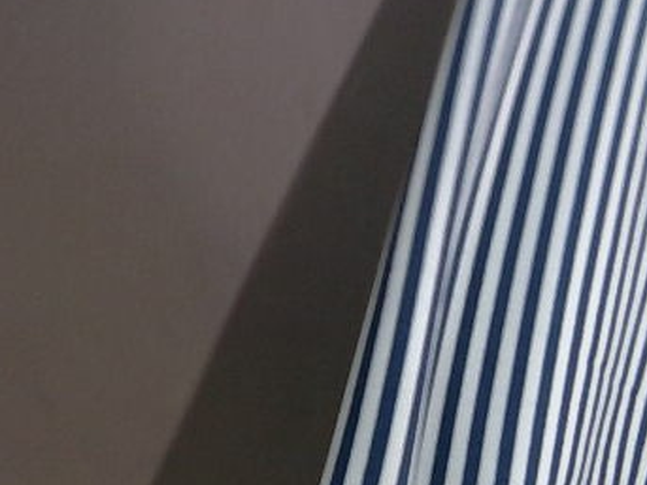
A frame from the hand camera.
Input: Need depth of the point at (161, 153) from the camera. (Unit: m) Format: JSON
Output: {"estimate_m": 0.231}
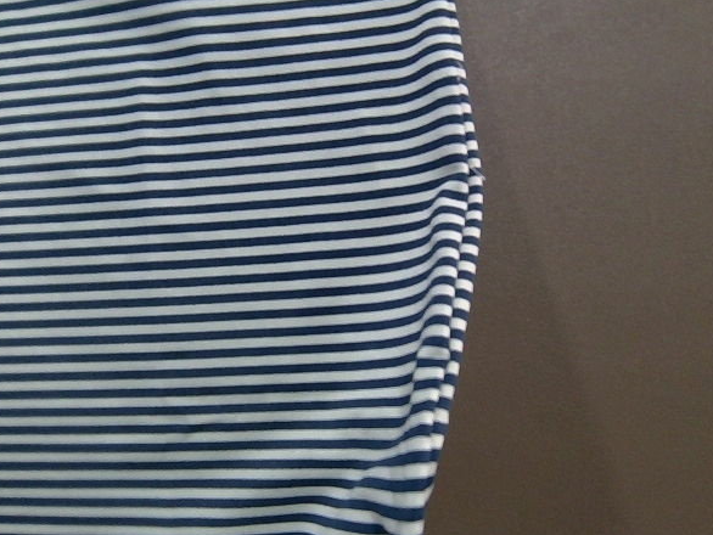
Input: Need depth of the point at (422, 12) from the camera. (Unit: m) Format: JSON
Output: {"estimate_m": 0.198}
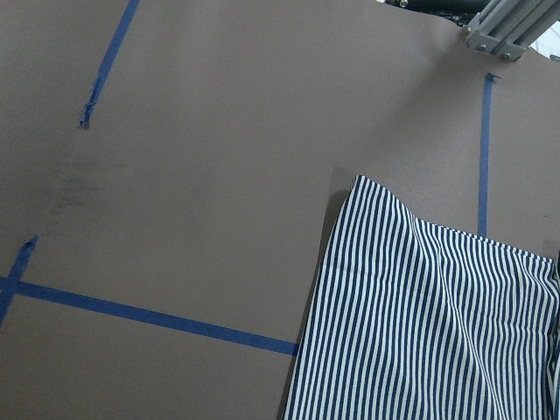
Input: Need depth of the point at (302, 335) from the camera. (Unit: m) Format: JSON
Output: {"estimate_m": 0.346}
